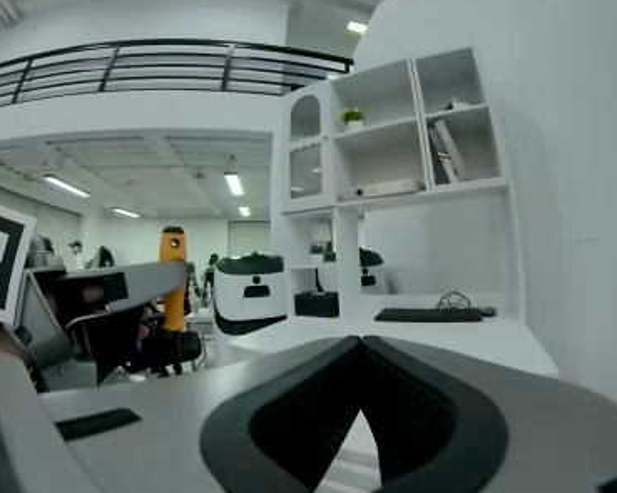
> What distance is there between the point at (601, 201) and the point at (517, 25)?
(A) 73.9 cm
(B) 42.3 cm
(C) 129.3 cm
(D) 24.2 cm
A
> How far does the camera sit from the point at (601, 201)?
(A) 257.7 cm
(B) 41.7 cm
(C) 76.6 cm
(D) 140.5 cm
B
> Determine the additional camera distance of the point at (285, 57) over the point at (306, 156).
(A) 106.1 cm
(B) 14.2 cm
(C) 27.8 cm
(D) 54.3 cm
A
